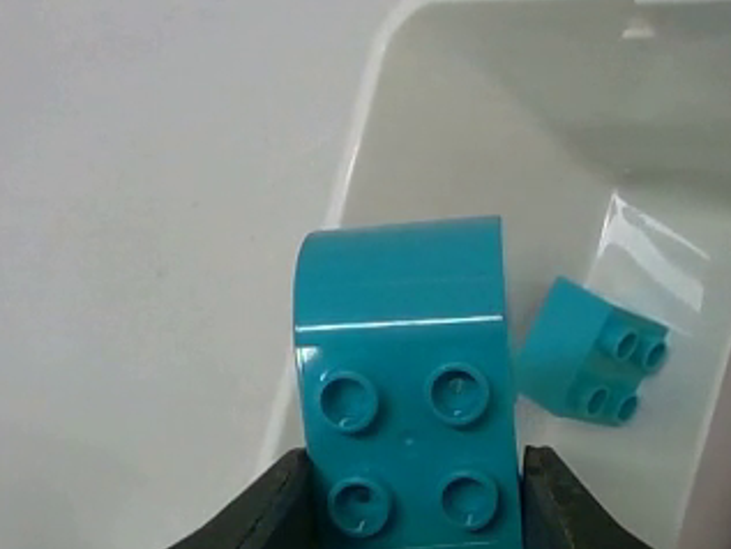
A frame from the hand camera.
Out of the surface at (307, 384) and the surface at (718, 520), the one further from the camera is the surface at (718, 520).
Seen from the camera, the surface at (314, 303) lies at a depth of 14 cm.
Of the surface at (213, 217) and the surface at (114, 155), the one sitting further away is the surface at (114, 155).
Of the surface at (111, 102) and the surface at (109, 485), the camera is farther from the surface at (111, 102).
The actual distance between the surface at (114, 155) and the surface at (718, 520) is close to 37 cm.
